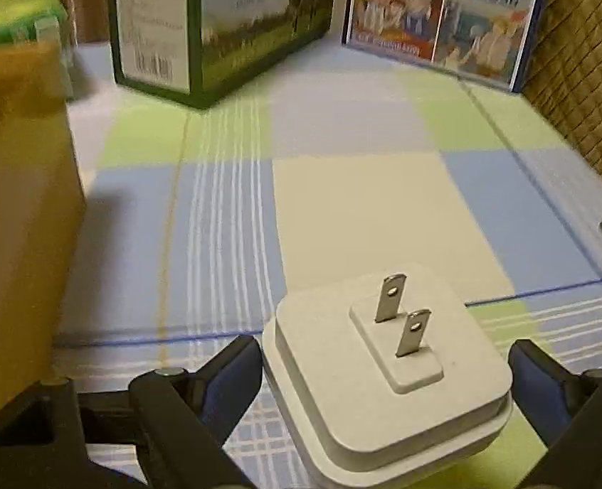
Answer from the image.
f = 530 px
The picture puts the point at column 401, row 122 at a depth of 0.490 m.
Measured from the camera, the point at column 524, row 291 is 0.329 m away.
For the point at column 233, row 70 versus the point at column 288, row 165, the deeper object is the point at column 233, row 70.
